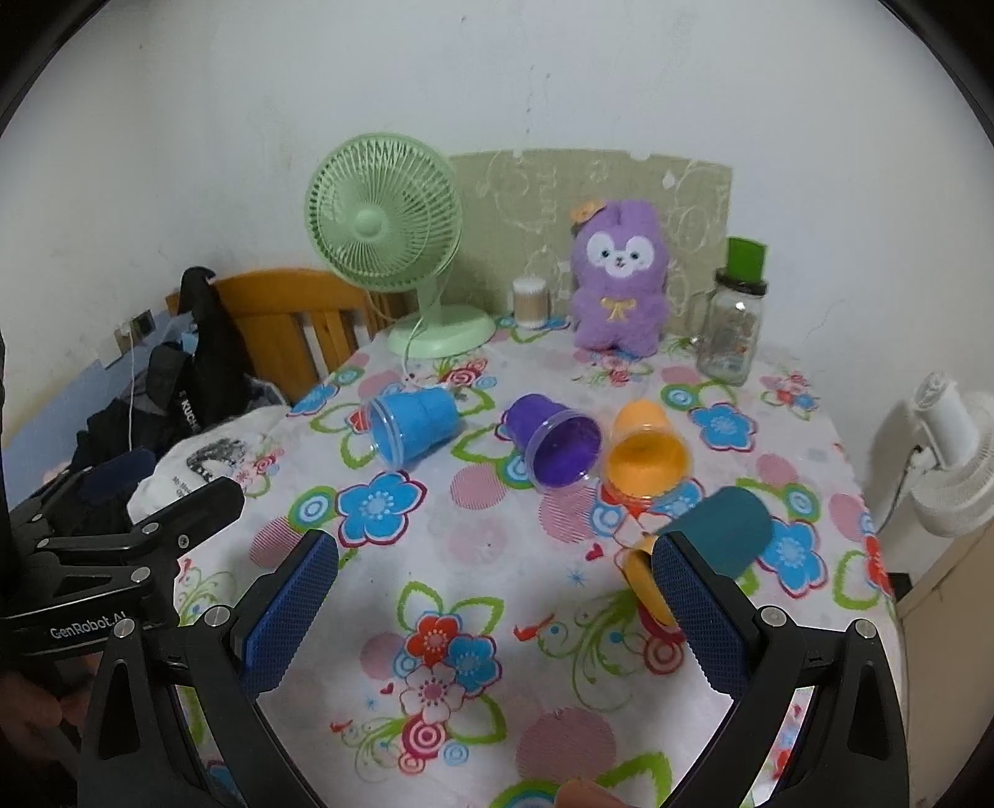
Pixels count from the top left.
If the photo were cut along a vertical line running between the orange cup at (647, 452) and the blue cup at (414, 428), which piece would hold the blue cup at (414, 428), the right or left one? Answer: left
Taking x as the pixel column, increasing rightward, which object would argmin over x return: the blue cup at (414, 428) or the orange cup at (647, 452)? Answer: the blue cup
